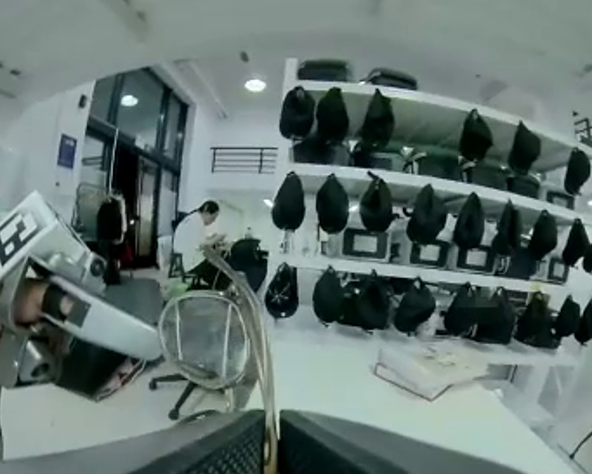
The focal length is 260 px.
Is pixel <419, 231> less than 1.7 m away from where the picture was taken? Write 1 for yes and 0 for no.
1
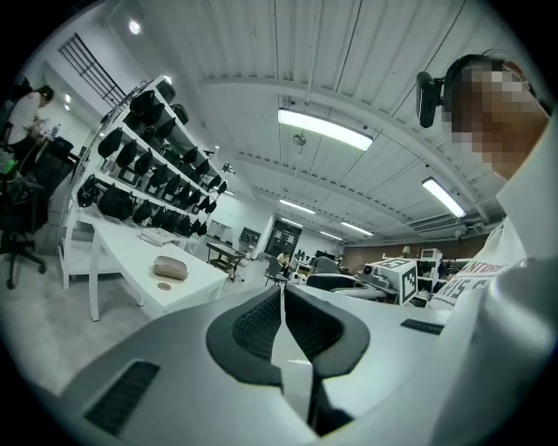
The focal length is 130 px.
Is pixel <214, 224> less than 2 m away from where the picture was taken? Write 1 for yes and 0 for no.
0
